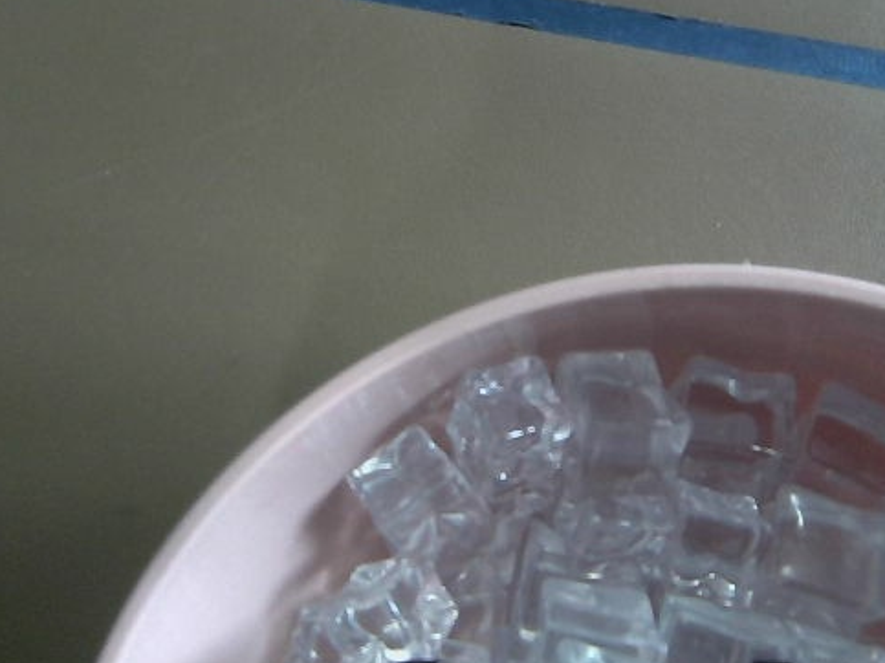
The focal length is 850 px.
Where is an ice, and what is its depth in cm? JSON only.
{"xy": [862, 449], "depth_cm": 17.4}
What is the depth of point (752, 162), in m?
0.224
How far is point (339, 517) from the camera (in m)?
0.178
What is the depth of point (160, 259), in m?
0.235
